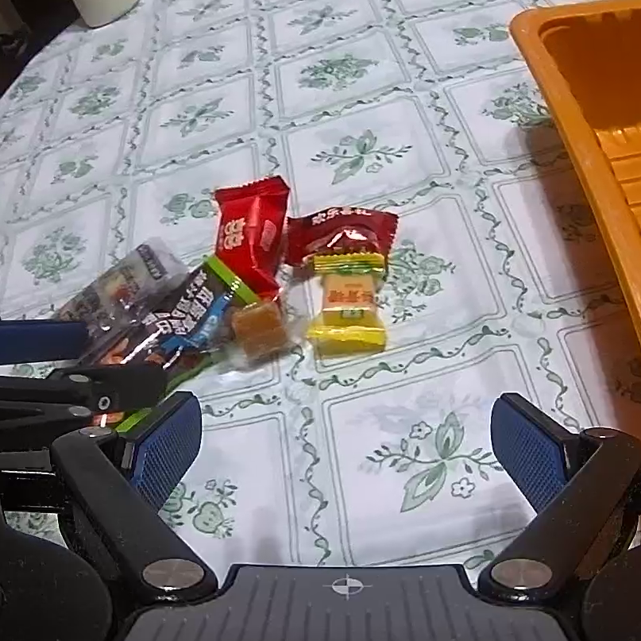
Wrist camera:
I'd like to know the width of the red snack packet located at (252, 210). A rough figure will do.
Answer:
0.03 m
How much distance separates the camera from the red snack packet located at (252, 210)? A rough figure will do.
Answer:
0.28 m
